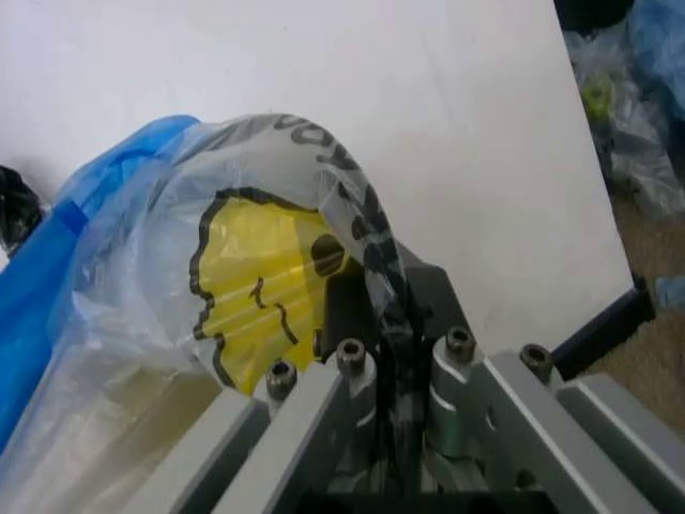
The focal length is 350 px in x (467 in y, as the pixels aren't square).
Input: am i right that the garbage bag located at (x=257, y=278) is further from camera than point (x=486, y=45)
Output: No.
Input: What's the camera depth reading for point (x=583, y=315)? [meters] Roughly is fine. Just the number.
Output: 0.47
Input: Say the depth of point (x=319, y=72). [meters] Roughly is fine. Just the number.
Output: 0.32
Input: What's the distance from my viewpoint to point (x=490, y=112)? [meters] Roughly is fine. Just the number.
Output: 0.35
